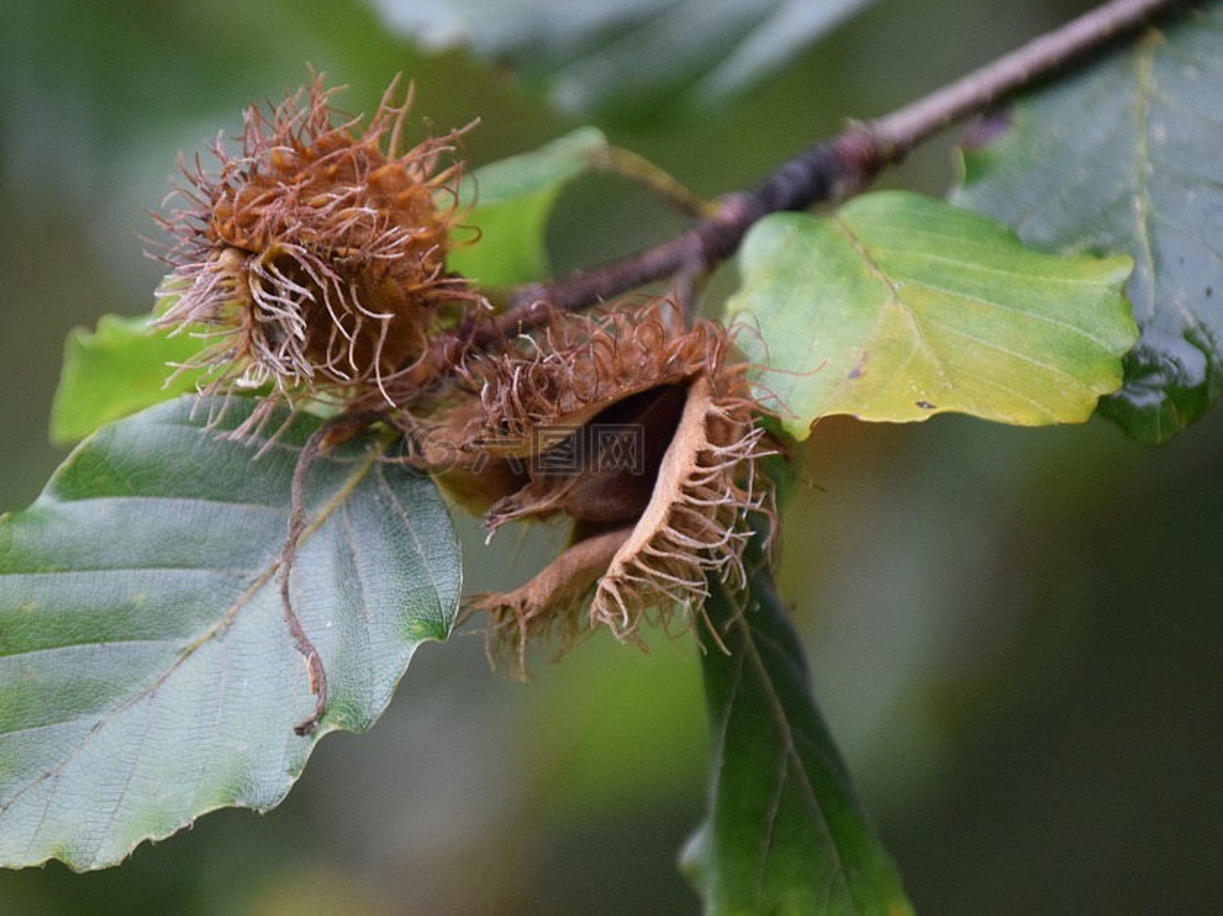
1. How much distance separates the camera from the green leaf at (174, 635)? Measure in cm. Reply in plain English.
Estimated at 14.2 cm.
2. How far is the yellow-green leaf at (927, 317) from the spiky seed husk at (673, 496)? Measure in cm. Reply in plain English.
About 2.5 cm, straight-line.
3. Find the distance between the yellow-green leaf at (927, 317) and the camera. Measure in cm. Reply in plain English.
Approximately 14.2 cm.
